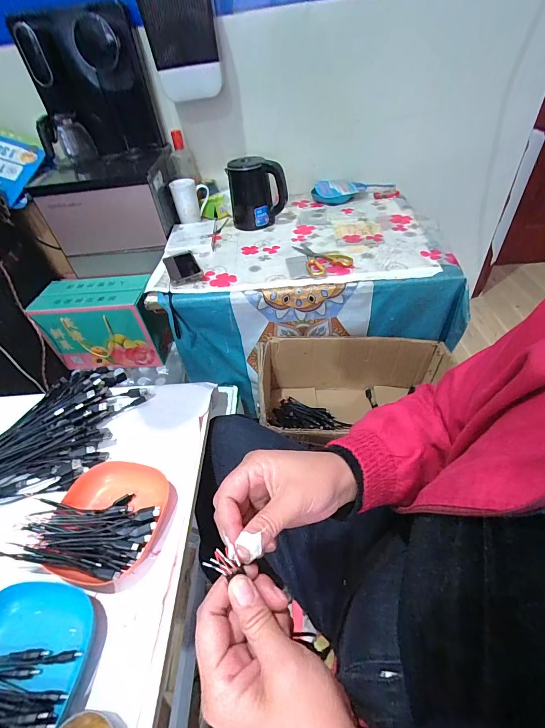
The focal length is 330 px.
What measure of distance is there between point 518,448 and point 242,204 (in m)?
1.010

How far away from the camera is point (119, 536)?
0.387 meters

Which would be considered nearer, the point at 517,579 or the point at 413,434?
the point at 517,579

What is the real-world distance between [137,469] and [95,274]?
2.612ft

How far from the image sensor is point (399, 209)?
99.9cm

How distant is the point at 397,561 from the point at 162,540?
0.272m

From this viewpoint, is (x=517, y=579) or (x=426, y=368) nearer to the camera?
(x=517, y=579)

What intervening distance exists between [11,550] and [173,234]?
81.8cm

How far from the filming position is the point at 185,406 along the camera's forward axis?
553 mm

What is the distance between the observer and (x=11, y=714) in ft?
0.963

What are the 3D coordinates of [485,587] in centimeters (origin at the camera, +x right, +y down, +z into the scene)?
(12.9, 13.5, 20.1)

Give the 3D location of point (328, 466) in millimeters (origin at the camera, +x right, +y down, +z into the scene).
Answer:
(50, 91, 296)

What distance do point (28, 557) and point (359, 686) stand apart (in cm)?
36.6

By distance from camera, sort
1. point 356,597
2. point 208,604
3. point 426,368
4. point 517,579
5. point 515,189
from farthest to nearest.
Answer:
point 515,189
point 426,368
point 356,597
point 208,604
point 517,579

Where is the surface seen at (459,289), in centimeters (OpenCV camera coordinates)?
(41.1, -16.3, 72.9)

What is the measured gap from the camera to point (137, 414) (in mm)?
554

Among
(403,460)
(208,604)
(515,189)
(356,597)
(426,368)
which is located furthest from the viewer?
(515,189)

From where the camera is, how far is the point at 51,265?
1.012 metres

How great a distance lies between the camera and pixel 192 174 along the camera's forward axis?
1.031 m

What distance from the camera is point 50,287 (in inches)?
38.86

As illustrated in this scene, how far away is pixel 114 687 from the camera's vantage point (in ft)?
1.030

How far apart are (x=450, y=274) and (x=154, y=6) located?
0.865 m

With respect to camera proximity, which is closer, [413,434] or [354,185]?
[413,434]
